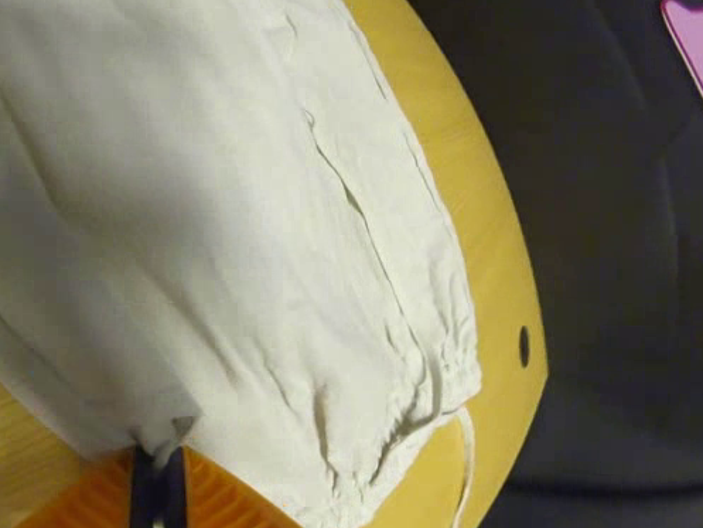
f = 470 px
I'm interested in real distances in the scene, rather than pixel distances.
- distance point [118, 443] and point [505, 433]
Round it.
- 46 centimetres
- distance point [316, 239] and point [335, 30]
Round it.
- 20 centimetres
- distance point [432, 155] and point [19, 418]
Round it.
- 38 centimetres
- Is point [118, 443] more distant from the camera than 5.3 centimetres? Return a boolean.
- true
